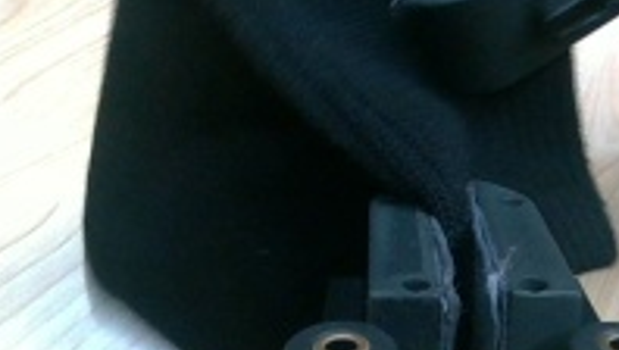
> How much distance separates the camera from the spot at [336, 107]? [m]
0.116 metres
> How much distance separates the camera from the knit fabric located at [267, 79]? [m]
0.121 metres
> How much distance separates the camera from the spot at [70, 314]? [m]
0.186 metres
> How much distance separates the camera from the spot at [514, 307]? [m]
0.076 metres
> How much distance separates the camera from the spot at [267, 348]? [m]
0.150 metres
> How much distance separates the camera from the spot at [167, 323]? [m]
0.157 metres
